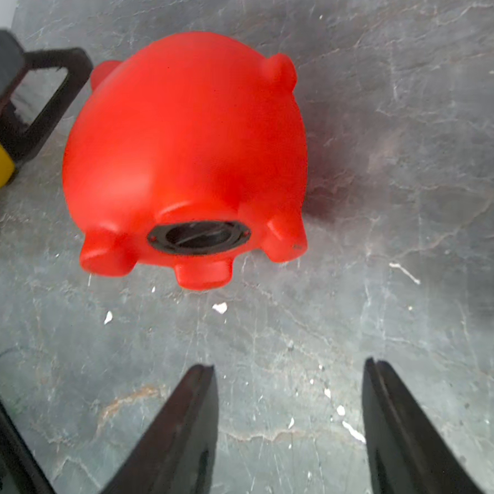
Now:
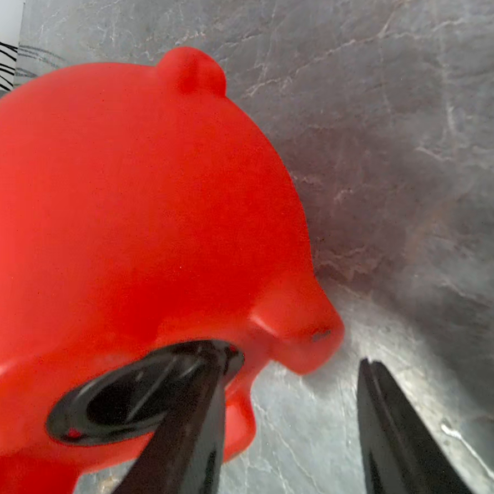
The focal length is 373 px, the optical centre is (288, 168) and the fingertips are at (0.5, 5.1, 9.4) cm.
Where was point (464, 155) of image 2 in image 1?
[402, 112]
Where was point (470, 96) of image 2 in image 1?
[406, 80]
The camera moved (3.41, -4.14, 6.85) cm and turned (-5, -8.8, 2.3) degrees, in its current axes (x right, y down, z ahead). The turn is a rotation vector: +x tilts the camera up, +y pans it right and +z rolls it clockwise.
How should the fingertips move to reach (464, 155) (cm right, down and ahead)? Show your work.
In image 1: (402, 112)
Lens distortion: small
Corrected for the turn = (402, 112) rotated by (5, 8.8, -2.3) degrees = (468, 67)
Disparity in y = 67 - 155 = -88 px
Pixels from centre = 67 - 168 = -101 px
Depth = (focal length * move down - pixels from centre * move ahead) / disparity = (373 * (-4.14) - (-101) * 6.85) / (-88) = (-1544.22 - (-691.85)) / (-88) = -852.37 / (-88) = 9.7 cm
Right of the camera = (x - centre x) * depth / focal length = (464 - 288) * 9.7 / 373 = 4.6 cm
Down from the camera = (y - centre y) * depth / focal length = (155 - 168) * 9.7 / 373 = -0.3 cm
From the fingertips = (right, down, depth) - fingertips = (4.6, -0.3, 9.7) - (0.5, 5.1, 9.4) = (4.1, -5.4, 0.3) cm
Would the fingertips close on that exact spot? no
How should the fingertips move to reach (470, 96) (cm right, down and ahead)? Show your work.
In image 1: (406, 80)
Lens distortion: small, but non-square pixels can throw off triangulation
Depth ~ 10.3 cm
Right of the camera = (x - centre x) * depth / focal length = (470 - 288) * 10.3 / 373 = 5.0 cm
Down from the camera = (y - centre y) * depth / focal length = (96 - 168) * 10.3 / 373 = -2.0 cm
From the fingertips = (right, down, depth) - fingertips = (5.0, -2.0, 10.3) - (0.5, 5.1, 9.4) = (4.5, -7.1, 0.9) cm
Would the fingertips close on that exact spot? no
